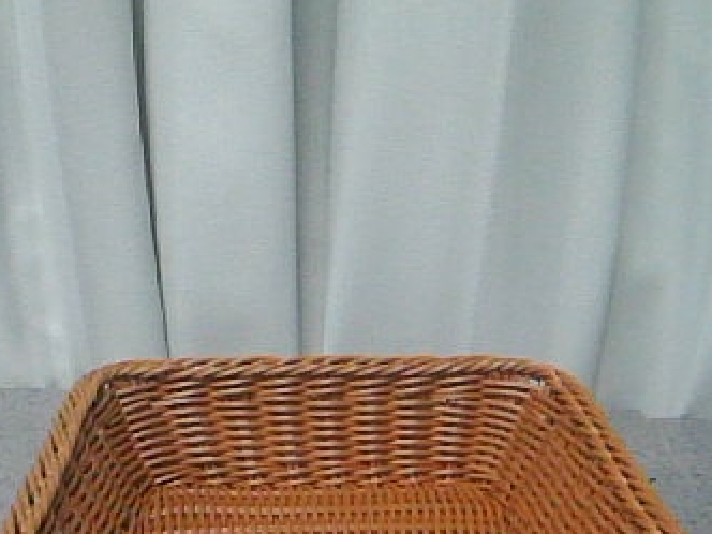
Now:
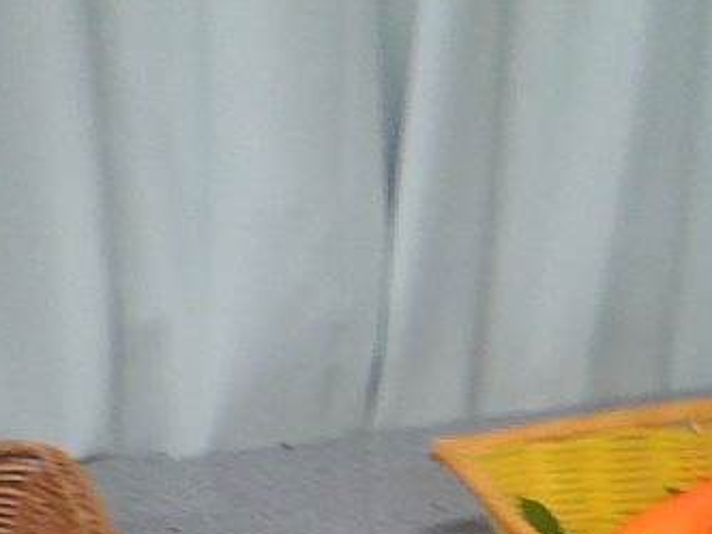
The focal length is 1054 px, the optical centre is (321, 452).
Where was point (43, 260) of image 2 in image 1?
[563, 202]
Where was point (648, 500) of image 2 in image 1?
out of view
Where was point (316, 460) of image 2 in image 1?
out of view
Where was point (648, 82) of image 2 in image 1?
out of view
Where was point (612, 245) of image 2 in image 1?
out of view
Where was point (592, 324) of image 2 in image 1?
out of view
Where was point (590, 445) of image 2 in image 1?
out of view
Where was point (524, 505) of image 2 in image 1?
out of view
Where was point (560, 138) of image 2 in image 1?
out of view
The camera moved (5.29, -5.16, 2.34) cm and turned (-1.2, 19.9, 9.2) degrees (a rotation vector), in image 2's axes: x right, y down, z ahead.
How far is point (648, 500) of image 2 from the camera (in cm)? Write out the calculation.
Match in image 1: out of view, so can't triangulate
Estimated depth ~ 55.5 cm
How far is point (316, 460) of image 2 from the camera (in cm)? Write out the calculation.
Match in image 1: out of view, so can't triangulate
Estimated depth ~ 65.3 cm
